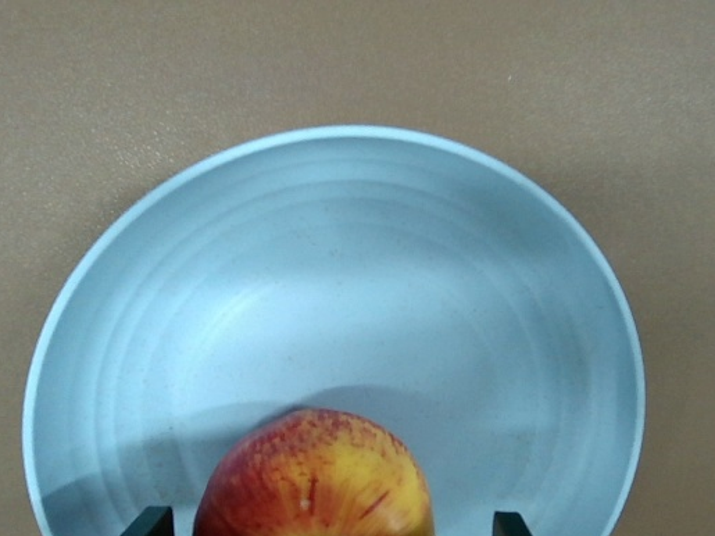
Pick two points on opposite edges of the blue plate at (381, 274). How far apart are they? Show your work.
Actual span ~ 19.2 cm
Edges: (27, 396), (643, 396)
Apparent span = 643 - 27 = 616 px
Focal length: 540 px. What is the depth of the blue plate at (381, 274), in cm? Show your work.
Depth = focal length * actual span / apparent span = 540 * 19.2 / 616 = 16.8 cm
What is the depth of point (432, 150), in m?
0.153
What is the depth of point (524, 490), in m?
0.205
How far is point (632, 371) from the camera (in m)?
0.179
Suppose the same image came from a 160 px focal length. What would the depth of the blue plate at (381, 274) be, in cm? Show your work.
Depth = focal length * actual span / apparent span = 160 * 19.2 / 616 = 5.0 cm
